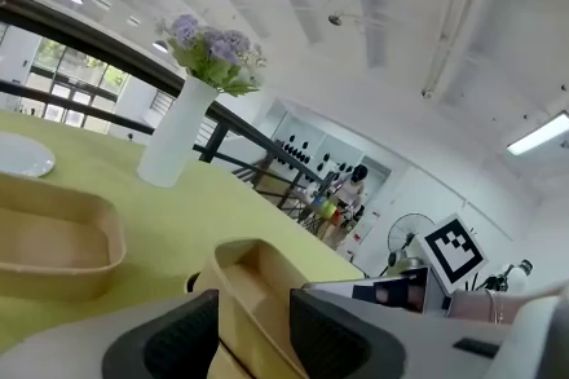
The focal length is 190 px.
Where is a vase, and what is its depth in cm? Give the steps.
Location: (166, 157)
Endpoints: (159, 124), (194, 141)
Apparent size = √((194 - 159)² + (141 - 124)²) = 39 px
True size ≈ 7.9 cm
Depth = focal length × true size / apparent size = 190 × 7.9 / 39 = 38.5 cm
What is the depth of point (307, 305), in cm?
9.1
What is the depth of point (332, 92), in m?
3.531
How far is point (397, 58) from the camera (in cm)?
250.3
